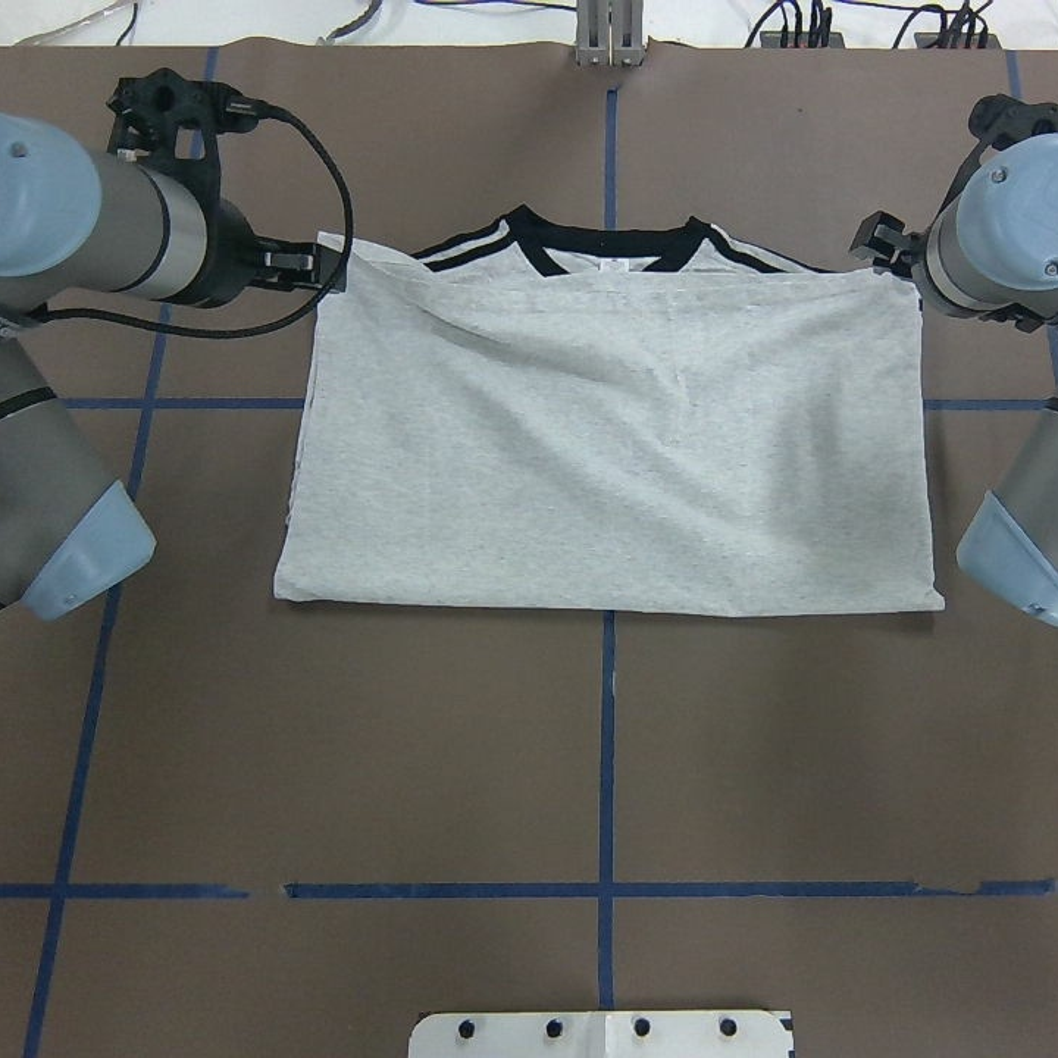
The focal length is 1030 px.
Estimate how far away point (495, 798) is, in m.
0.782
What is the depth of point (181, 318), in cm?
92.9
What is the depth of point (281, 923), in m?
0.744
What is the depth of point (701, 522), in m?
0.839
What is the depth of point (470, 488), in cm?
86.2
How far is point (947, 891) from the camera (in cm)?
76.1
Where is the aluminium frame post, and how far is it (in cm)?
(607, 33), 99.1 cm
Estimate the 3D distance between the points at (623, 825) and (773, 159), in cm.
63.4
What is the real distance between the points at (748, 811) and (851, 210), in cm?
56.4
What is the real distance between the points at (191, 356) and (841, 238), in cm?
60.1
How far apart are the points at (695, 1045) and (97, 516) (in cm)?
51.5
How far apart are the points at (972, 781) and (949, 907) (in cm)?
9.5
